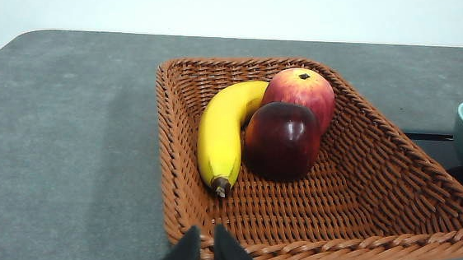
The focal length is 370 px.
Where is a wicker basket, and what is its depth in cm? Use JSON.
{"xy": [349, 196], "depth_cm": 31.2}
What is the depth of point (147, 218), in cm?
29.0
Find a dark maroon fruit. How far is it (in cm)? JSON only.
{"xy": [281, 140], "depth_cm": 29.5}
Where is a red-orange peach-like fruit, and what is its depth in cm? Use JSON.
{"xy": [300, 90], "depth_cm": 33.8}
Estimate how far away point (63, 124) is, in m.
0.403
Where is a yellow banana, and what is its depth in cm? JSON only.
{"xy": [224, 134], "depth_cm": 31.4}
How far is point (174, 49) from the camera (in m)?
0.632
